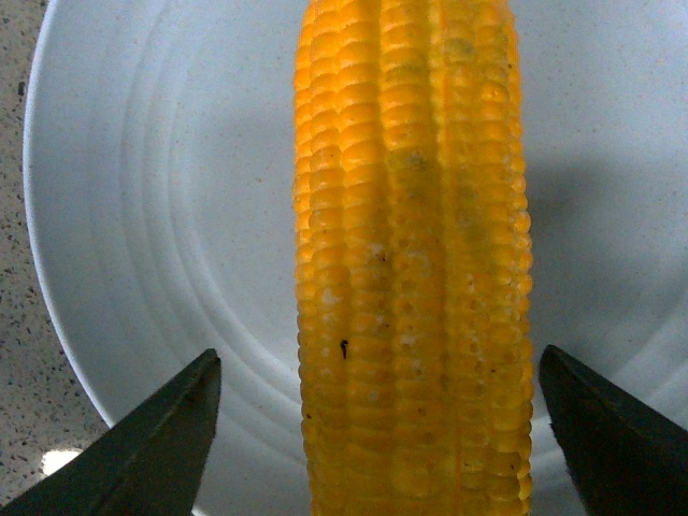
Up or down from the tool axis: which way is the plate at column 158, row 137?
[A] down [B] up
B

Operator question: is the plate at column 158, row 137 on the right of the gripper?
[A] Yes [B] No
B

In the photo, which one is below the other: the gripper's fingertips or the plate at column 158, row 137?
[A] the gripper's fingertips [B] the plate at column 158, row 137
A

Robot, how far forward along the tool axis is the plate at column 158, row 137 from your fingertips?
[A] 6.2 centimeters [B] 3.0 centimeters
A

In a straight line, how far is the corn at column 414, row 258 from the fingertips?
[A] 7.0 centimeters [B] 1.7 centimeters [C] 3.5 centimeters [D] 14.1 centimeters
C

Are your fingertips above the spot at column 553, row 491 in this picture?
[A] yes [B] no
A

